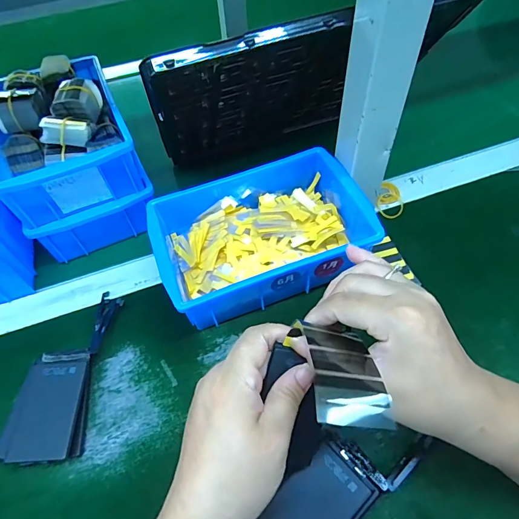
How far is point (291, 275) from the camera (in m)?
0.351
